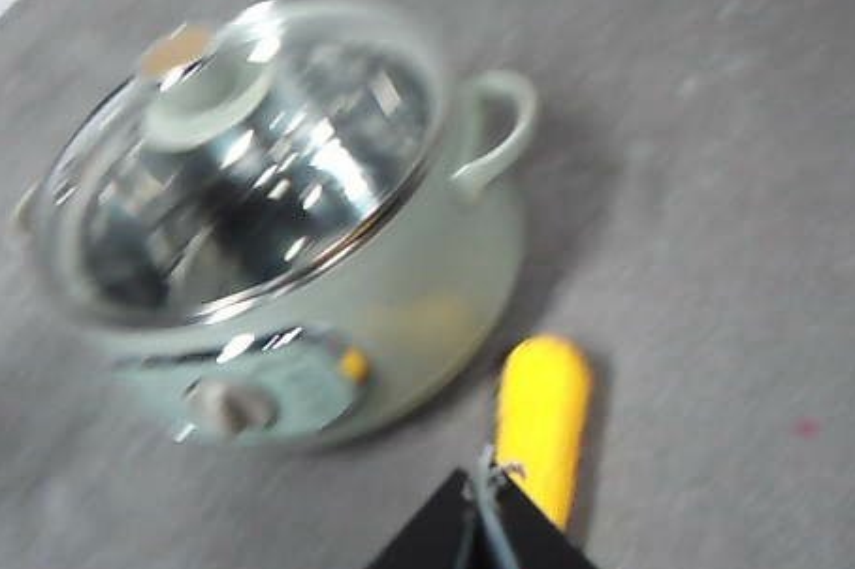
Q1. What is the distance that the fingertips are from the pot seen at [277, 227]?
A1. 440 millimetres

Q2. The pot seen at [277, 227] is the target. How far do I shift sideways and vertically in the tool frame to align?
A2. left 133 millimetres, down 67 millimetres

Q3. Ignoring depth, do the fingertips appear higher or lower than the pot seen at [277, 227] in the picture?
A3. lower

